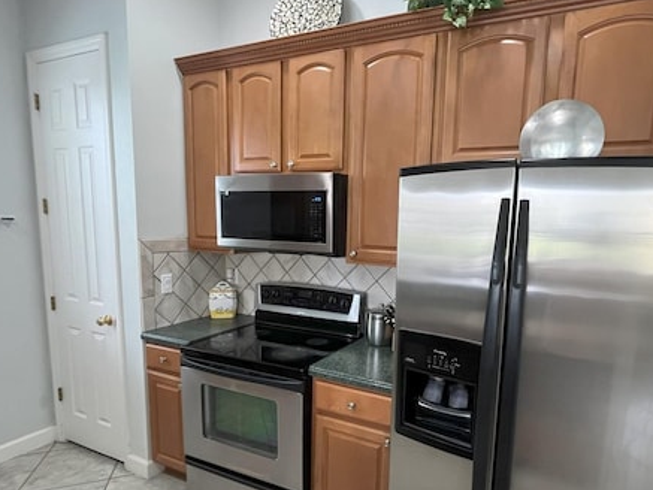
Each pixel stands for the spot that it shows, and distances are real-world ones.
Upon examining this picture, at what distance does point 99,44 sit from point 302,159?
127cm

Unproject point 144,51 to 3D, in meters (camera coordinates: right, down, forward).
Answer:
(-0.94, -1.02, 2.41)

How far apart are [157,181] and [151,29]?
812mm

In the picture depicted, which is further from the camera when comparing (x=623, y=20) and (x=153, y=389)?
(x=153, y=389)

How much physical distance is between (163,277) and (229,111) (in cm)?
104

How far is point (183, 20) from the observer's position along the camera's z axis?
104 inches

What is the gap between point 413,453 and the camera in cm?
134

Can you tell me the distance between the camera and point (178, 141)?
2603mm

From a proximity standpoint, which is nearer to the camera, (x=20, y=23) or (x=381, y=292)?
(x=381, y=292)

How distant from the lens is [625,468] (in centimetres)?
91

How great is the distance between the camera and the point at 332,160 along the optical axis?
81.3 inches

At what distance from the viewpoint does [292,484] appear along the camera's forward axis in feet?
5.92

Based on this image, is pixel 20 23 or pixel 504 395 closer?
pixel 504 395

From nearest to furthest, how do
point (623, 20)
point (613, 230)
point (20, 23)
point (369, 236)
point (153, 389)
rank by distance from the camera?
point (613, 230) < point (623, 20) < point (369, 236) < point (153, 389) < point (20, 23)

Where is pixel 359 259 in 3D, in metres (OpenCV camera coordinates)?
(0.18, 0.08, 1.99)

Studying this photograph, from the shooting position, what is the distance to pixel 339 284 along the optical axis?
237 cm

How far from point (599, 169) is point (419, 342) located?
758 mm

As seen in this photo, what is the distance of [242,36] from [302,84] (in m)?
0.90

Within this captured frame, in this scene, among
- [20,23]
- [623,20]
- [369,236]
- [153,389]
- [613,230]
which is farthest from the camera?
[20,23]

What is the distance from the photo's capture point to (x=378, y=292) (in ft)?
7.32

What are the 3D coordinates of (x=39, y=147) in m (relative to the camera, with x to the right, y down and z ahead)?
(-1.72, -0.58, 2.81)

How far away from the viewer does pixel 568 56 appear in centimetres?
145

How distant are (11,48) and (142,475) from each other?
266 cm
